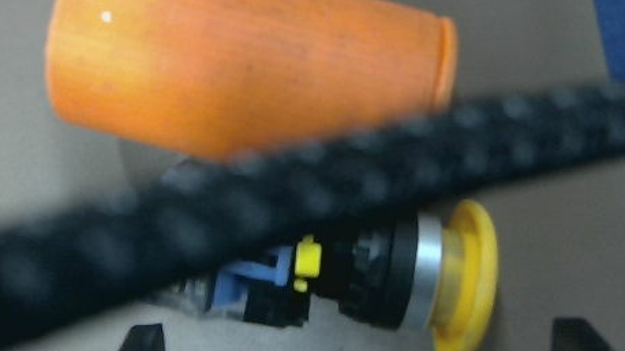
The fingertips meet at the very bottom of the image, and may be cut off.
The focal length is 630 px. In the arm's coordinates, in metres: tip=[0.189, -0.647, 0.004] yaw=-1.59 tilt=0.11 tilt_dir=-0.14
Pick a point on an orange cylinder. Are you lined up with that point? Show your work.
Orange cylinder: at (193, 52)
Going straight down, the gripper lands at: (349, 318)
Gap right in the image ~ -0.033 m
Gap up in the image ~ 0.069 m
Image right, in the arm's axes = (cos(yaw), sin(yaw)) = (cos(-1.59), sin(-1.59)) = (-0.019, -1.000)
Image up, in the arm's axes = (-sin(yaw), cos(yaw)) = (1.000, -0.019)
Move = gap right * image right + gap up * image up = -0.033 * (-0.019, -1.000) + 0.069 * (1.000, -0.019) = (0.070, 0.032) m
Target = tip + move = (0.189, -0.647) + (0.070, 0.032) = (0.259, -0.615) m
Distance to move = sqrt(0.070**2 + 0.032**2) = 0.077 m
Lined up (within 0.02 m)? 0.077 >= 0.02, so no
